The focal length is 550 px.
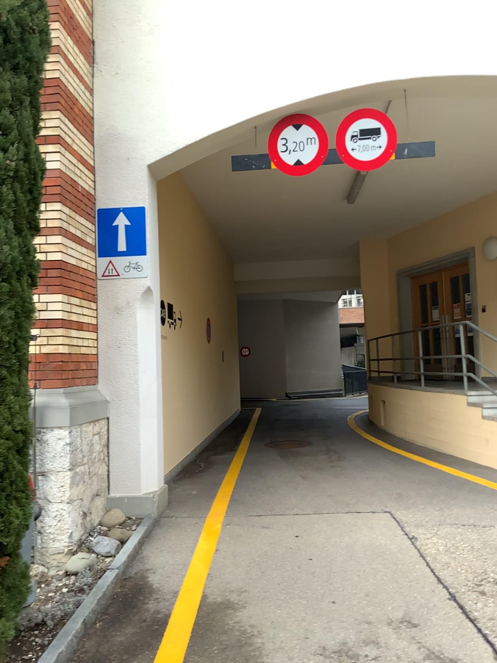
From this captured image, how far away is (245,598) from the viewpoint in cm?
346

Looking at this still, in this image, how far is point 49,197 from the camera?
4523mm

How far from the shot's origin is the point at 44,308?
4.48 metres

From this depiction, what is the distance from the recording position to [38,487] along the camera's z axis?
4.25 metres

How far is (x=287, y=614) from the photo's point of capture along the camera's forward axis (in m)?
3.25

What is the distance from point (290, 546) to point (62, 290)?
2.77 metres

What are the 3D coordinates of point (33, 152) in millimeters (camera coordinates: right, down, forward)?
(-1076, -862, 2762)

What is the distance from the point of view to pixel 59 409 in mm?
4359

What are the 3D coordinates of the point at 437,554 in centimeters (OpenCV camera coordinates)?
(138, 167, 400)

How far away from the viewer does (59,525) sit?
4.32 meters

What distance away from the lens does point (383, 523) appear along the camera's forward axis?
15.2ft

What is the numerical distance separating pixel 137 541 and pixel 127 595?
86 centimetres

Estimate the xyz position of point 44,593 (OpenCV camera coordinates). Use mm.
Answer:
(-1289, 1703, 3479)

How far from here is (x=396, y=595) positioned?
3.41 m

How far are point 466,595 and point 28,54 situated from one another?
12.9 ft
